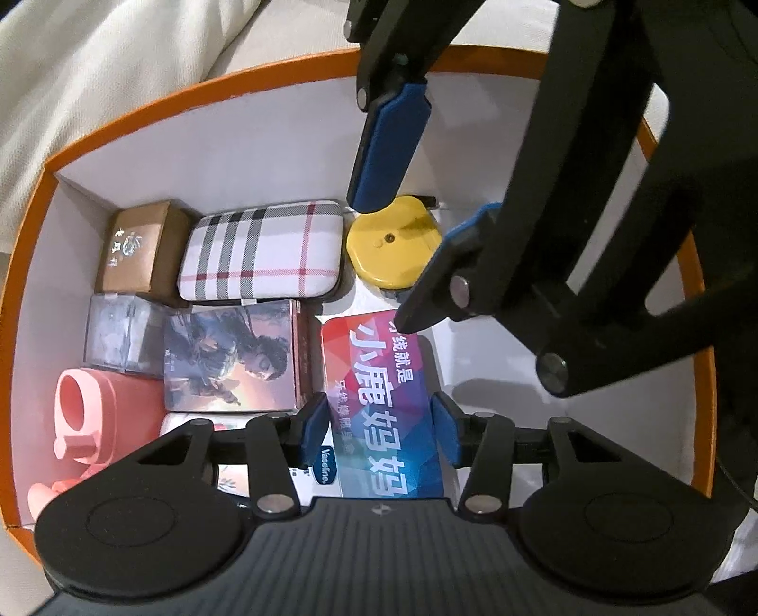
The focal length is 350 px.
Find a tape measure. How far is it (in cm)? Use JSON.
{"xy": [391, 247], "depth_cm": 16.8}
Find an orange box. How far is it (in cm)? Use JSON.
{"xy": [123, 119], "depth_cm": 10.9}
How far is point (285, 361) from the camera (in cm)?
16.3
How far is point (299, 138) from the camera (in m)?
0.142
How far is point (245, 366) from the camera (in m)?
0.165
